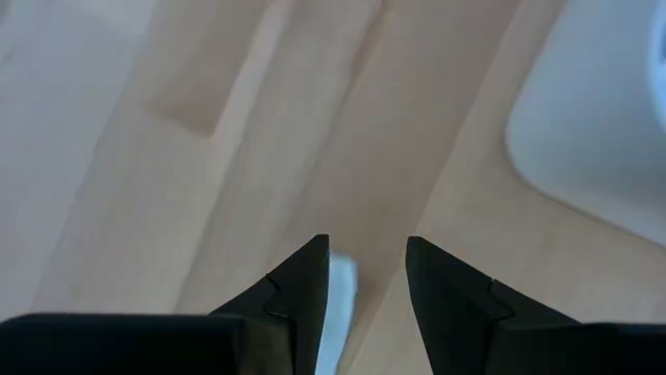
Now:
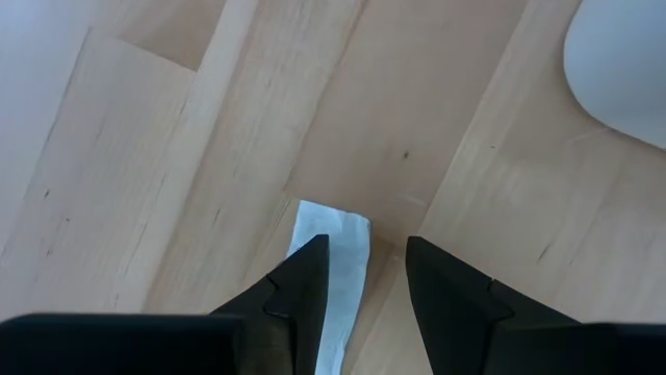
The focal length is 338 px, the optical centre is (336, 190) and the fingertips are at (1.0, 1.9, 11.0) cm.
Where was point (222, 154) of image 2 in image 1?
[233, 203]
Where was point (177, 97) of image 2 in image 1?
[194, 157]
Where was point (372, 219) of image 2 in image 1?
[358, 261]
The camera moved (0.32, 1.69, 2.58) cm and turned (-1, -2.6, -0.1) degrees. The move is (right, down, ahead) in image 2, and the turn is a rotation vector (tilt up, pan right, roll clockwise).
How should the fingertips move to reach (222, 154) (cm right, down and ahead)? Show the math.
Match in image 1: (233, 203)
Lens distortion: small
Corrected for the turn = (233, 203) rotated by (1, 2.6, 0.1) degrees = (250, 197)
Parallax in y = 197 - 154 = 43 px
Pixels from centre = 197 - 190 = 7 px
Depth = (focal length * move down - pixels from centre * move ahead) / parallax = (338 * 1.69 - 7 * 2.58) / 43 = (571.22 - 18.06) / 43 = 553.16 / 43 = 12.9 cm
Right of the camera = (x - centre x) * depth / focal length = (222 - 336) * 12.9 / 338 = -4.4 cm
Down from the camera = (y - centre y) * depth / focal length = (154 - 190) * 12.9 / 338 = -1.4 cm
From the fingertips = (right, down, depth) - fingertips = (-4.4, -1.4, 12.9) - (1.0, 1.9, 11.0) = (-5.4, -3.3, 1.9) cm
Would the fingertips close on that exact spot? no
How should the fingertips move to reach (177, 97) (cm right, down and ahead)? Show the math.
Match in image 1: (194, 157)
Lens distortion: small
Corrected for the turn = (194, 157) rotated by (1, 2.6, 0.1) degrees = (212, 151)
Parallax in y = 151 - 97 = 54 px
Pixels from centre = 151 - 190 = -39 px
Depth = (focal length * move down - pixels from centre * move ahead) / parallax = (338 * 1.69 - (-39) * 2.58) / 54 = (571.22 - (-100.62)) / 54 = 671.84 / 54 = 12.4 cm
Right of the camera = (x - centre x) * depth / focal length = (177 - 336) * 12.4 / 338 = -5.8 cm
Down from the camera = (y - centre y) * depth / focal length = (97 - 190) * 12.4 / 338 = -3.4 cm
From the fingertips = (right, down, depth) - fingertips = (-5.8, -3.4, 12.4) - (1.0, 1.9, 11.0) = (-6.8, -5.3, 1.4) cm
Would the fingertips close on that exact spot? no
